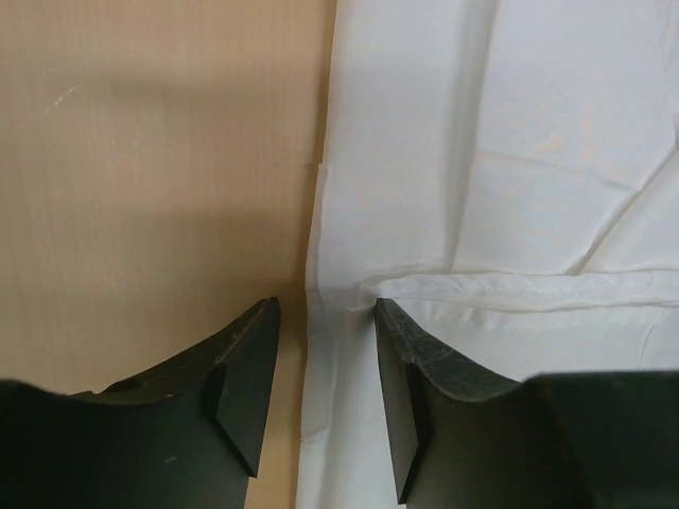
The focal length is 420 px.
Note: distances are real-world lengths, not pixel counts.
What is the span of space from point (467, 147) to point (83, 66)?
0.391ft

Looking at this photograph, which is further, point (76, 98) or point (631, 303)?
point (631, 303)

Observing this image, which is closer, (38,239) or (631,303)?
(38,239)

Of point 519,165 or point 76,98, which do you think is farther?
point 519,165

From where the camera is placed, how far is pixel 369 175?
13.9cm

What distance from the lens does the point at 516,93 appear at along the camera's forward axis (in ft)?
0.450

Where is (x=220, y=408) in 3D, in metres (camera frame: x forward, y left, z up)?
(0.087, 0.026, -0.031)

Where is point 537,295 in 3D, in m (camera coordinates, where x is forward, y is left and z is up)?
(0.161, -0.075, -0.013)

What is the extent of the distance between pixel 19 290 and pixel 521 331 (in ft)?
0.575

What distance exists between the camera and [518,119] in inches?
5.53

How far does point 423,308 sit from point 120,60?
0.125m

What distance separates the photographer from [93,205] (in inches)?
4.94

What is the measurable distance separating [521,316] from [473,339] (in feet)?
0.069

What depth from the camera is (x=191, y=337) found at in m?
0.144

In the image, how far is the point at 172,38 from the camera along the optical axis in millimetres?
119

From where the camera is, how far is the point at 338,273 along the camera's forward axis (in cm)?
14.7

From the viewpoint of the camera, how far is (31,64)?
0.370 feet

